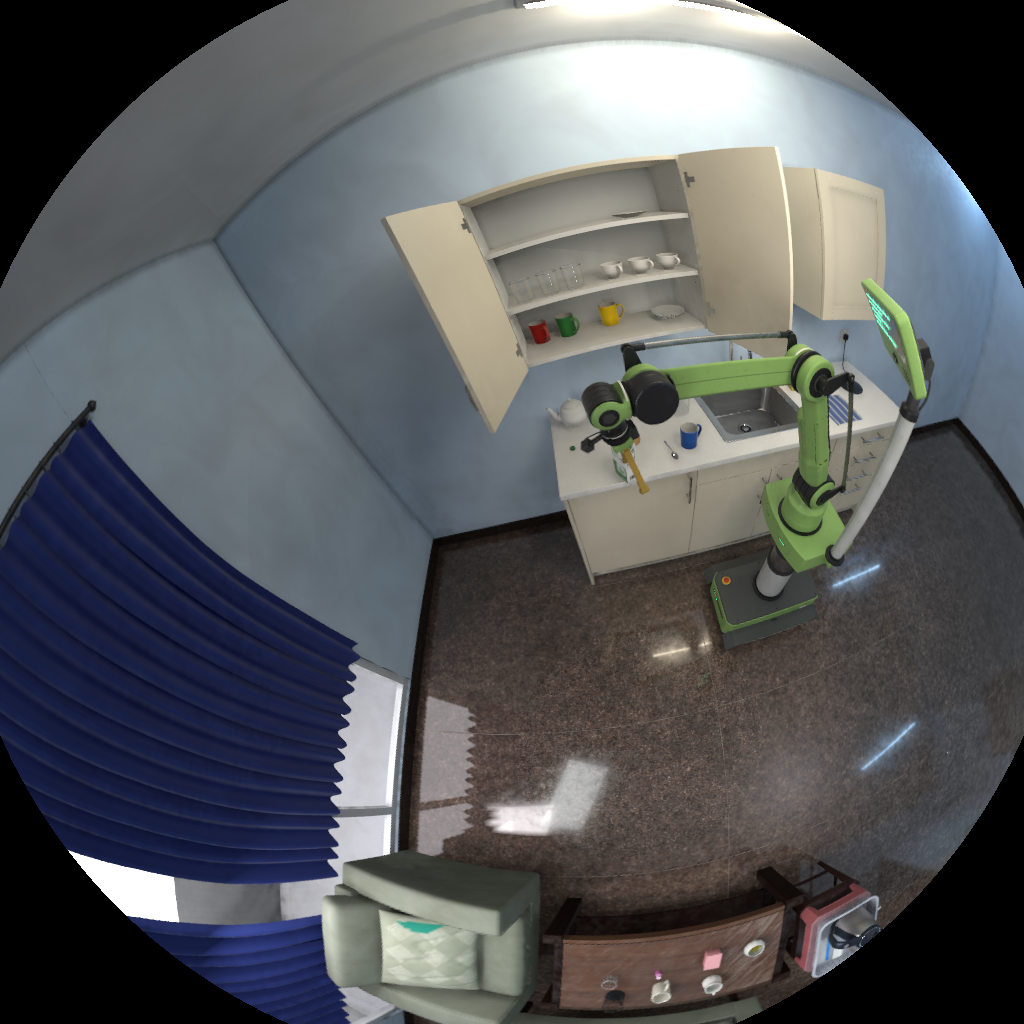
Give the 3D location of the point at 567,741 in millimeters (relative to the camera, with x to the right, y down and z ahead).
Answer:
(298, 1234, 1504)

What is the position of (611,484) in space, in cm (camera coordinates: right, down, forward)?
(40.8, -11.3, 133.8)

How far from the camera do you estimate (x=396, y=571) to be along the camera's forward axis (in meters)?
2.124

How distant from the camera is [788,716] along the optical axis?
1100 mm

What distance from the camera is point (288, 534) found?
1.344m

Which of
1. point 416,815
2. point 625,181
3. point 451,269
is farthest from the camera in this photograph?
point 416,815

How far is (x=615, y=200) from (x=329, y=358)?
1580mm

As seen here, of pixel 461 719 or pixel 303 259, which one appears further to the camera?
pixel 461 719

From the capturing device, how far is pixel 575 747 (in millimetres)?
1468

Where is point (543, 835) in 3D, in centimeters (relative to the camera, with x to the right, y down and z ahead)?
(16.4, 168.9, 117.5)

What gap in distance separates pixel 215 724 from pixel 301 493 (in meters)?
1.153

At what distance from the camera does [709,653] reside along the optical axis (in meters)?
1.521

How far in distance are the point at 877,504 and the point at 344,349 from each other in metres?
3.703

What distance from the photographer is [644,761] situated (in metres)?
1.293

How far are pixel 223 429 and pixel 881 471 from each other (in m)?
2.305

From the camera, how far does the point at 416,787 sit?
1.528 m

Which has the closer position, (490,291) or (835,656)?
(490,291)

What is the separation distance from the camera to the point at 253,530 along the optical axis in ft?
3.778

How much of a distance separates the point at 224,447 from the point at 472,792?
215.6cm

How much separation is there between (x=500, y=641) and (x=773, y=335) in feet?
6.754

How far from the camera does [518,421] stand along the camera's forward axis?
6.032 ft

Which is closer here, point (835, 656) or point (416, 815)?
point (835, 656)

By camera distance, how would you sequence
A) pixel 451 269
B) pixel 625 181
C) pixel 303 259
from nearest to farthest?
pixel 451 269
pixel 625 181
pixel 303 259
